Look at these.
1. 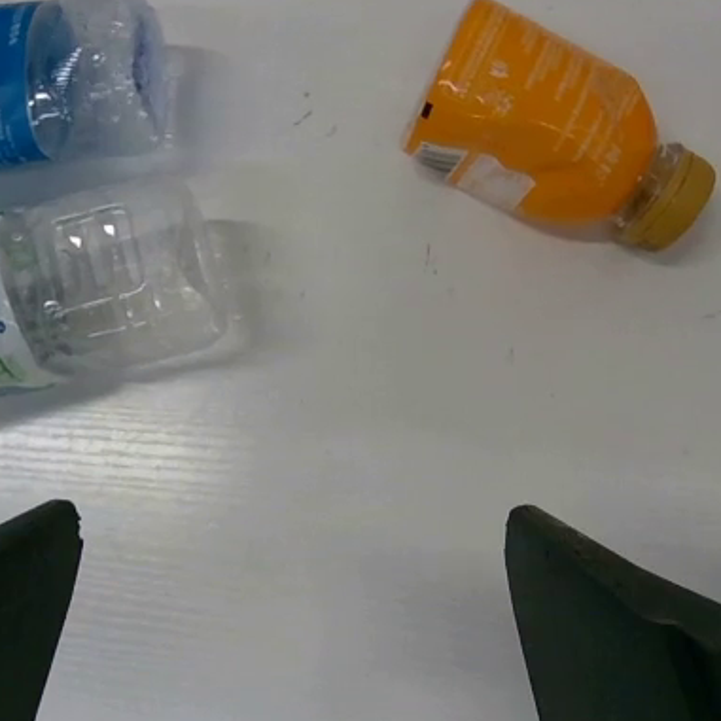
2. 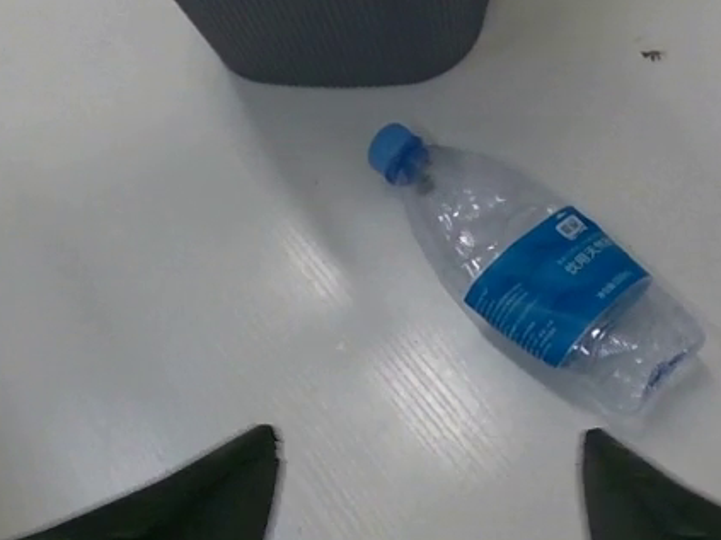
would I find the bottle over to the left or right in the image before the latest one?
right

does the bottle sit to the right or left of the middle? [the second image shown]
right

